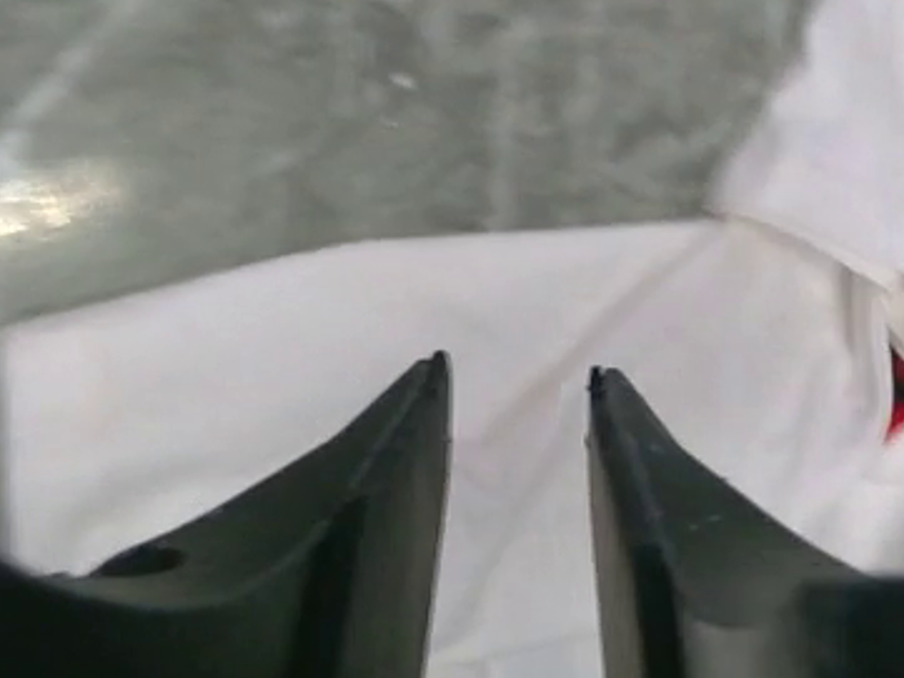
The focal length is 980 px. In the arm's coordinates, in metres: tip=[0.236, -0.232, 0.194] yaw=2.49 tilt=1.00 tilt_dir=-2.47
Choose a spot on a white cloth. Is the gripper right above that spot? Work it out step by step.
White cloth: pixel (880, 201)
Where the gripper would land: (354, 363)
Offset right in the image ≈ 0.195 m
Offset up in the image ≈ 0.062 m
Image right, in the arm's axes = (cos(yaw), sin(yaw)) = (cos(2.49), sin(2.49)) = (-0.795, 0.606)
Image up, in the arm's axes = (-sin(yaw), cos(yaw)) = (-0.606, -0.795)
Move = offset right × image right + offset up × image up = 0.195 × (-0.795, 0.606) + 0.062 × (-0.606, -0.795) = (-0.193, 0.069) m
Goal = tip + move = (0.236, -0.232) + (-0.193, 0.069) = (0.043, -0.163) m
Length of the move = √((-0.193)² + 0.069²) = 0.205 m
Lined up (within 0.02 m)? 0.205 ≥ 0.02, so no
